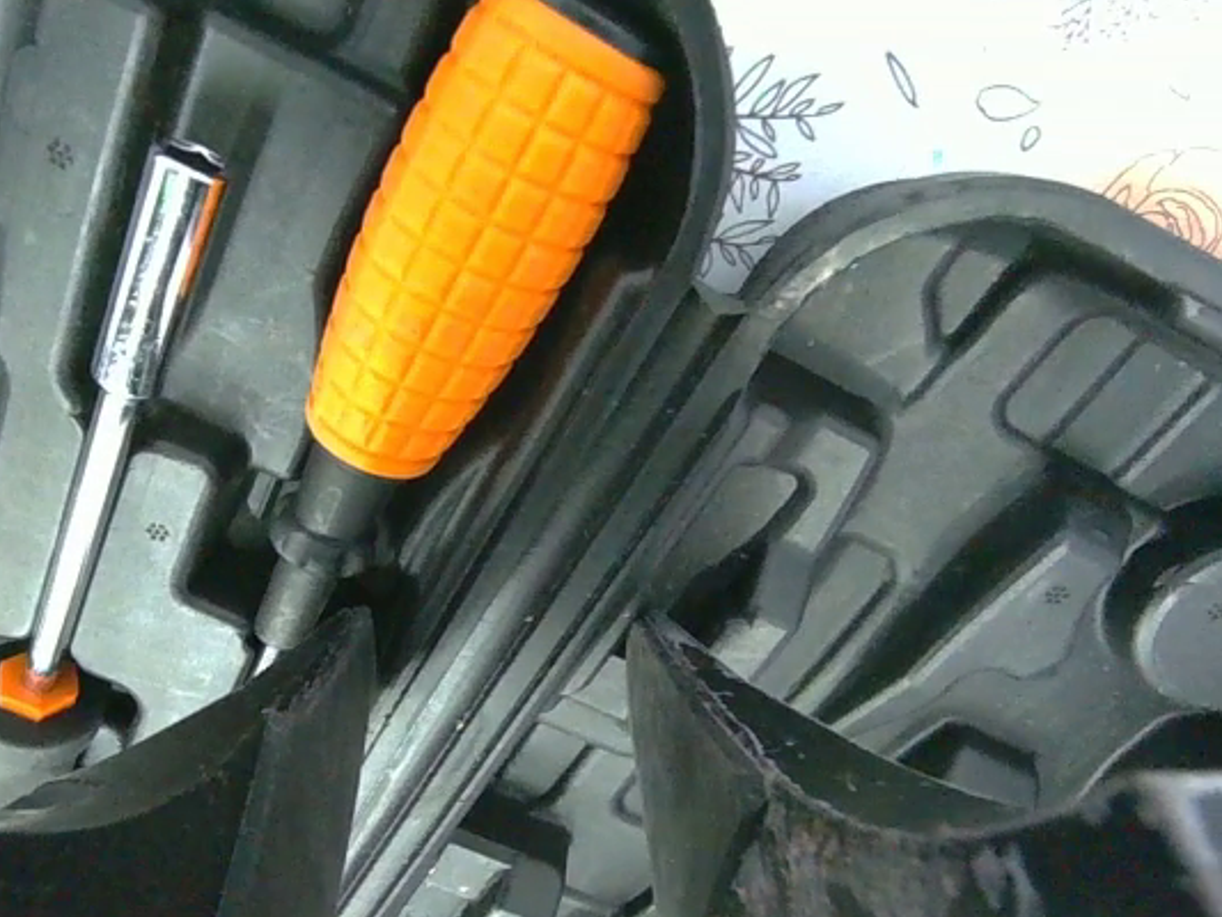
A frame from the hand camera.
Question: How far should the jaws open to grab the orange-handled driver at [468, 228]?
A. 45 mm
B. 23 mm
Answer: B.

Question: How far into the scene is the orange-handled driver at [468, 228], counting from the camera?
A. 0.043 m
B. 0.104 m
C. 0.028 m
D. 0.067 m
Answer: B.

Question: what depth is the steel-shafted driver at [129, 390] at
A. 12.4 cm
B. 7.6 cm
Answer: A.

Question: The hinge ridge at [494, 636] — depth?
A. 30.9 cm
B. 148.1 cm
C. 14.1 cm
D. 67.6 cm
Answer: C.

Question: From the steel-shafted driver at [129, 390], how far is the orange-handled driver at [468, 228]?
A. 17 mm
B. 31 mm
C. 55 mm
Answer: C.

